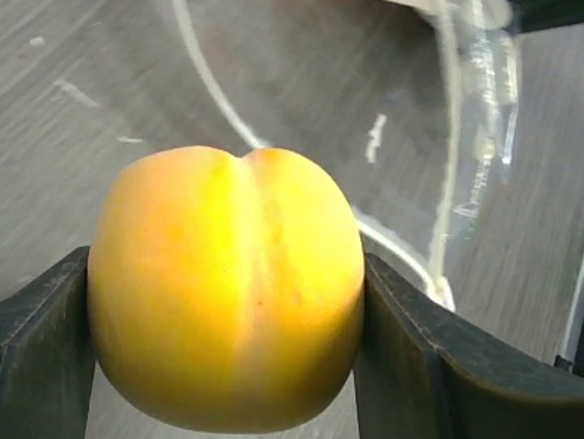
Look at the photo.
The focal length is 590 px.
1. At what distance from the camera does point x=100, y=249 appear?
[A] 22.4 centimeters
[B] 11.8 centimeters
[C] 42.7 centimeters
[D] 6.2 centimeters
[B]
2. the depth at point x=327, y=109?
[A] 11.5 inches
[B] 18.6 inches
[A]
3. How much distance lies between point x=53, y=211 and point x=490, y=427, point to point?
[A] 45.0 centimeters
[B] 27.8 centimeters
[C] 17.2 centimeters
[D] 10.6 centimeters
[C]
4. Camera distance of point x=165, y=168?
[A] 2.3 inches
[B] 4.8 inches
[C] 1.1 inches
[B]
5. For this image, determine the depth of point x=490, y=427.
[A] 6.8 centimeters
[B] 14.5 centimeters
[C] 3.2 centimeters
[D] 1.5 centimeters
[A]
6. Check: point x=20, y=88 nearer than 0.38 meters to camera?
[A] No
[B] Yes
[B]
